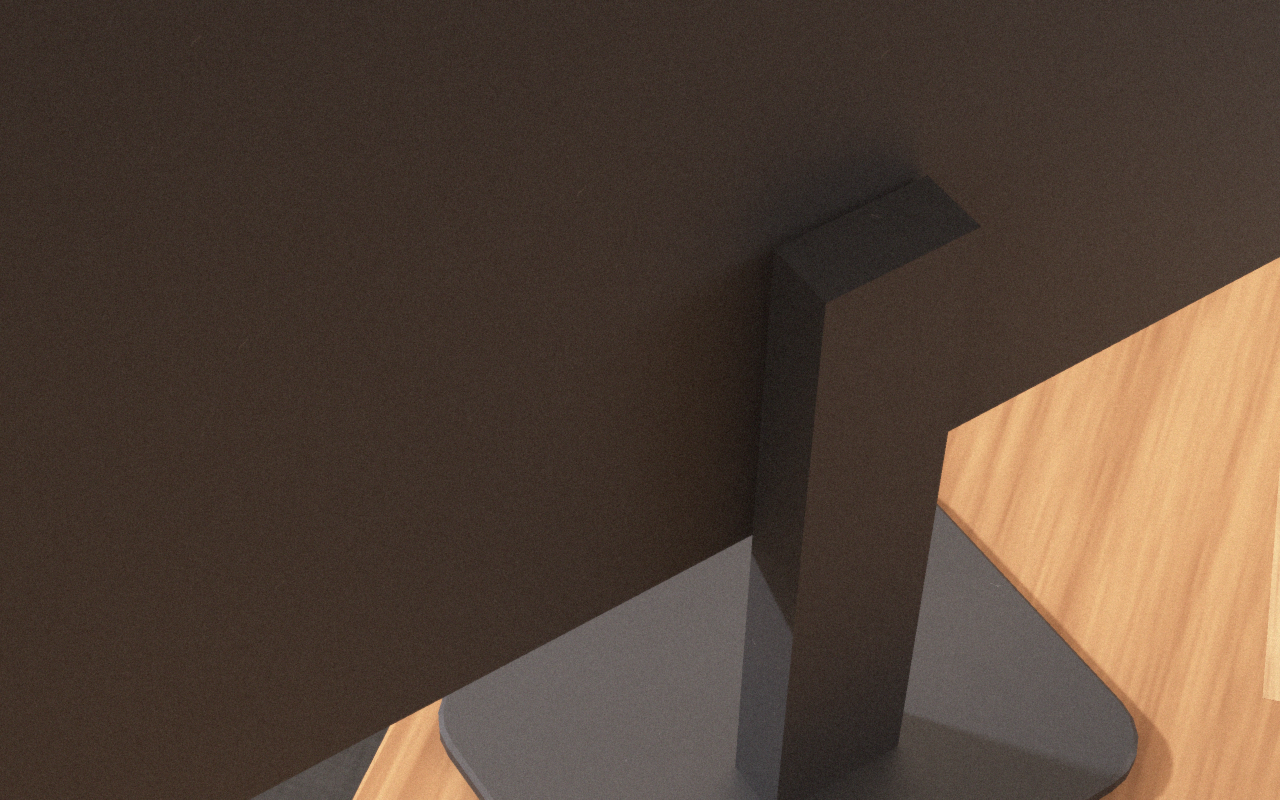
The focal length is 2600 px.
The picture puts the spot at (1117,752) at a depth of 95 centimetres.
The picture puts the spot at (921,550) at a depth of 86 centimetres.
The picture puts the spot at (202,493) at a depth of 67 centimetres.
